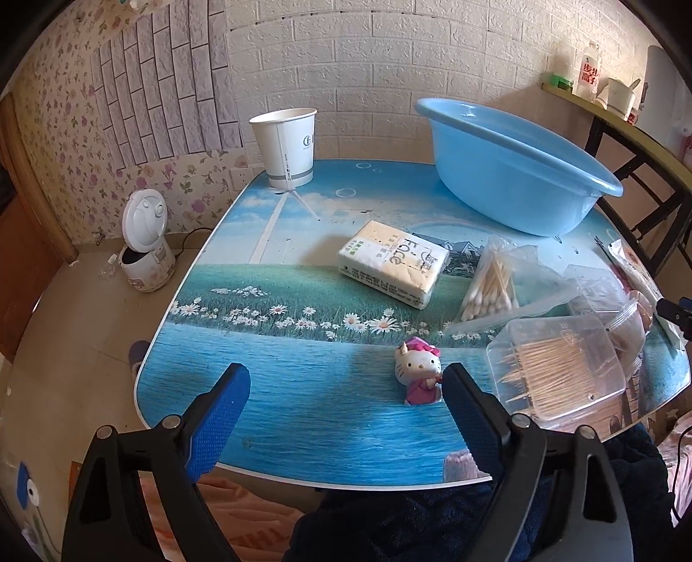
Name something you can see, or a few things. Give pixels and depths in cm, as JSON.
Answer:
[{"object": "bench", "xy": [303, 415], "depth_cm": 12.6}, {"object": "blue basin", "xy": [510, 173], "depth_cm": 17.4}, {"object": "tissue pack", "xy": [394, 263], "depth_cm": 16.4}, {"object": "cat figurine", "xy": [418, 374], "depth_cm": 12.1}, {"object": "paper cup", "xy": [288, 147], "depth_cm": 24.4}]

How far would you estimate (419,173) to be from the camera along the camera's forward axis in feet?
1.01

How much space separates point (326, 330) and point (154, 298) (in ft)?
3.48

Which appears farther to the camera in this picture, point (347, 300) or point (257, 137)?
point (257, 137)

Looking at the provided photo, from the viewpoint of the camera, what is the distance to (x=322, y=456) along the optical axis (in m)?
0.11

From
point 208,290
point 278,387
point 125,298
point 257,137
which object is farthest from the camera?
point 125,298

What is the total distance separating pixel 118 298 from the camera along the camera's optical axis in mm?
886

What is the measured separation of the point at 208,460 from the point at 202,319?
12.2cm

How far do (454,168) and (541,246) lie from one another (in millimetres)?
121

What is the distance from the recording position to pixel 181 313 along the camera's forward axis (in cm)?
17.0

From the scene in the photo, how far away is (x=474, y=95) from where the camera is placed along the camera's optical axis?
20.37 inches

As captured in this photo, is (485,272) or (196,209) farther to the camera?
(196,209)

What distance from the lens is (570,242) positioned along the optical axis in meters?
0.23

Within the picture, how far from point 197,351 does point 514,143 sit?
0.26m

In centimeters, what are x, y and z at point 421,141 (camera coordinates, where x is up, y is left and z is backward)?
(44.3, -22.0, -66.4)

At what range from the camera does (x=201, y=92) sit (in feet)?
1.82

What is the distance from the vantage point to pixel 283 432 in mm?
119

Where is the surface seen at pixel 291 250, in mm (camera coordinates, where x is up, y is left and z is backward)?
(34, 44, -210)
